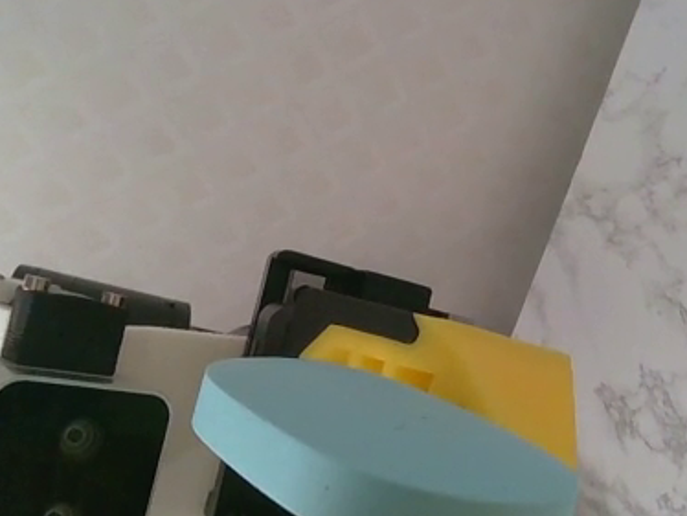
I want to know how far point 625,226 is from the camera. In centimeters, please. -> About 59.8 cm
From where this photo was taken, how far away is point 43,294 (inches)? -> About 6.1 in
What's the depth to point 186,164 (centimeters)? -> About 67.8 cm
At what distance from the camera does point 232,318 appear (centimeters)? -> About 73.1 cm
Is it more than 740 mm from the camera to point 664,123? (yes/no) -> No
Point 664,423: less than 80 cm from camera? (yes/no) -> Yes
